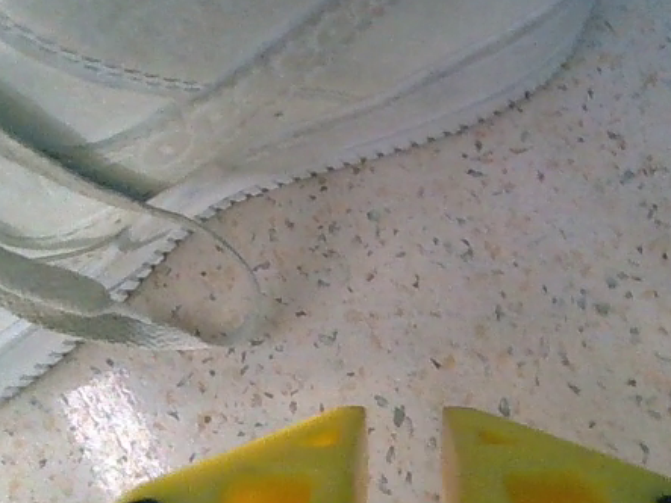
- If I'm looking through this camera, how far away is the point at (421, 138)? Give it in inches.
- 6.4 inches
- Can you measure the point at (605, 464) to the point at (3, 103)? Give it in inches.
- 4.0 inches
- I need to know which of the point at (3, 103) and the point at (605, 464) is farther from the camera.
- The point at (3, 103)
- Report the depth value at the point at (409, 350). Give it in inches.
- 6.1 inches
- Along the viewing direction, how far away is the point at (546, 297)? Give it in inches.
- 5.9 inches
